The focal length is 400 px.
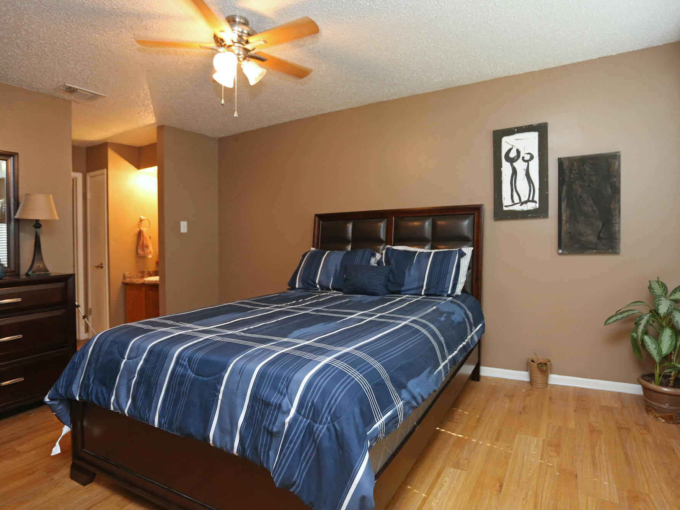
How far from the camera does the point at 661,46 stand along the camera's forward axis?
104 inches

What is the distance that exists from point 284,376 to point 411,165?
9.03ft

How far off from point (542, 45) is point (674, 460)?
8.49 ft

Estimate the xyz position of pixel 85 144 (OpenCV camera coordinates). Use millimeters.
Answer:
(-3200, -1389, 5096)

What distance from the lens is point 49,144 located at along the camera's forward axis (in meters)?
3.46

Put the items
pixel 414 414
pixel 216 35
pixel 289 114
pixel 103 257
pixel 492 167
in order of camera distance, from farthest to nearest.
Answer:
pixel 103 257
pixel 289 114
pixel 492 167
pixel 216 35
pixel 414 414

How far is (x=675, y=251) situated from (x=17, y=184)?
4951 mm

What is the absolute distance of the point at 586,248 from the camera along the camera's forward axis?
2.90m

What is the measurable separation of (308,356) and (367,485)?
46cm

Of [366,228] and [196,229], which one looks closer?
[366,228]

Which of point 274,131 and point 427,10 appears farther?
point 274,131

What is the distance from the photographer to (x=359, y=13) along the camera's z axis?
7.58 feet

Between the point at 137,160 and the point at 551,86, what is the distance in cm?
488

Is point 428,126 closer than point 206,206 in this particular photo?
Yes

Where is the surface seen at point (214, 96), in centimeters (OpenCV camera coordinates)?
(-112, -142, 360)

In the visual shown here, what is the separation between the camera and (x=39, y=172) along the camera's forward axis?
3.40 m

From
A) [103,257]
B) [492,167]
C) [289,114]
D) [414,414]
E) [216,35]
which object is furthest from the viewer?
[103,257]

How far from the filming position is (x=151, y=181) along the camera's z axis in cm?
549

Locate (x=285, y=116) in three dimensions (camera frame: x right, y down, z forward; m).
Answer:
(-0.57, -1.46, 4.19)

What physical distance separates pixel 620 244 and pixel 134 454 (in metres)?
3.23

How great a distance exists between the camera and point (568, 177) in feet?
9.63

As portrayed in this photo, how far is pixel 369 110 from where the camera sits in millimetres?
3852

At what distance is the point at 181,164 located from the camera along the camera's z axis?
4.57 meters
